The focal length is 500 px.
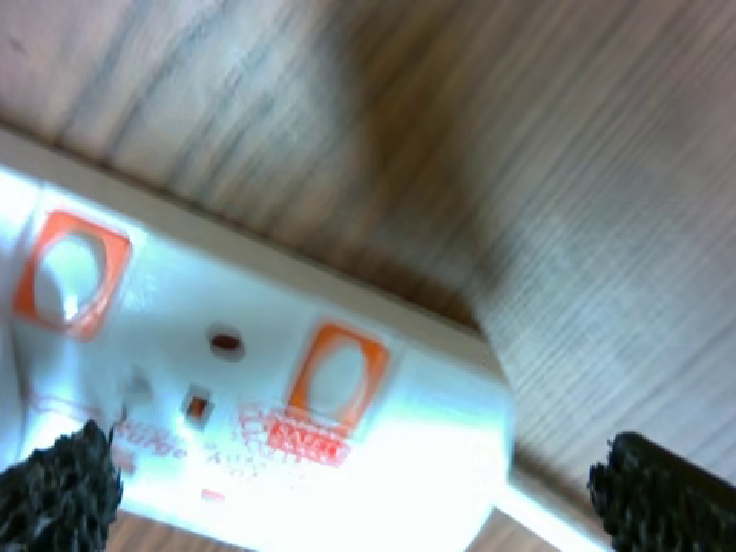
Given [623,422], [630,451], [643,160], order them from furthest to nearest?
[623,422] → [643,160] → [630,451]

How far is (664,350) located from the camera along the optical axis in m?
0.13

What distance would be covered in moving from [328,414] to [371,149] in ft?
0.18

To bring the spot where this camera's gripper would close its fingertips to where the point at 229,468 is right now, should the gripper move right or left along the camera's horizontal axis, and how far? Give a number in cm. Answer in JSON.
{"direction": "left", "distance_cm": 3.0}

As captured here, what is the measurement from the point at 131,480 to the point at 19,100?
0.08 meters

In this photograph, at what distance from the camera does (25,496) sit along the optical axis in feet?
0.23

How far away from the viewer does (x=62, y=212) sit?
0.09 metres

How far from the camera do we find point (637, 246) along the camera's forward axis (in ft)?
0.38

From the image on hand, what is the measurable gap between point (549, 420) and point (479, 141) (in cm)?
7.9

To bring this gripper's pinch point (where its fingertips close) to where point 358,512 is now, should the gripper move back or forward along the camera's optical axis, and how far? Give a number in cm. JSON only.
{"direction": "forward", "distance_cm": 1.9}

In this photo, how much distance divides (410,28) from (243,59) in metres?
0.03

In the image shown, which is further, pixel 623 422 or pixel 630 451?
pixel 623 422

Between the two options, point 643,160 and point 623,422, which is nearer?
point 643,160

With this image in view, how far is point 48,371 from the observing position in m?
0.10

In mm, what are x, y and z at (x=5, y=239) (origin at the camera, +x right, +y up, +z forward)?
(-64, 6, 88)

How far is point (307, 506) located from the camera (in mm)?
112

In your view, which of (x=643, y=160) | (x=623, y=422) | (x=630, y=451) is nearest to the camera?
(x=630, y=451)

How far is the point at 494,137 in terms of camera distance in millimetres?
105

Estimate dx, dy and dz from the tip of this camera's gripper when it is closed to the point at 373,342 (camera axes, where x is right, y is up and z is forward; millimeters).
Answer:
(1, 21, 6)

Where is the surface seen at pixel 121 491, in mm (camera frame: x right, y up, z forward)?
(-50, -44, 101)

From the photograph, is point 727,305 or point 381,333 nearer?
point 381,333

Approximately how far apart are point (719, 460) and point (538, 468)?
0.175 feet

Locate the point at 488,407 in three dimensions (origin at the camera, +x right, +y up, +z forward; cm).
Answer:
(2.6, -2.8, 10.7)

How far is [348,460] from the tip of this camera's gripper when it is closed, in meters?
0.01

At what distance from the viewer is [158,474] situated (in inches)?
4.24

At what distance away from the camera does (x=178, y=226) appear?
98mm
